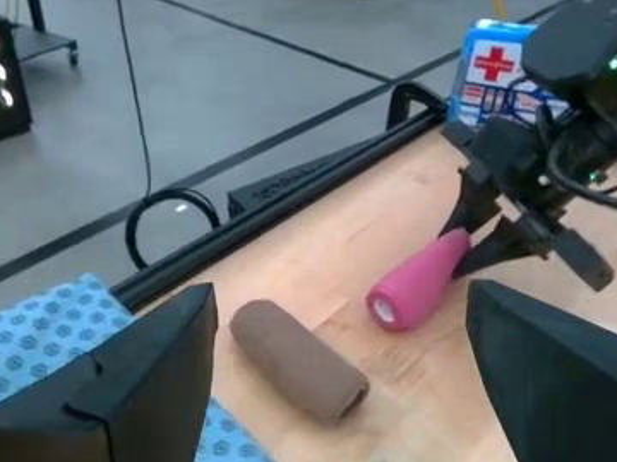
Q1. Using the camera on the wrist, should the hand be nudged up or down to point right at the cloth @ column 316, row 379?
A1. Down, toward the cloth @ column 316, row 379.

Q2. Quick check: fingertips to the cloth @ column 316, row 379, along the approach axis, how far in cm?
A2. Still 20.9 cm.

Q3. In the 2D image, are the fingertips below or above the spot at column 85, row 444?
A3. In the 2D image, the fingertips are above the spot at column 85, row 444.

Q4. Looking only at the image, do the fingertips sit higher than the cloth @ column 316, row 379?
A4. Yes.

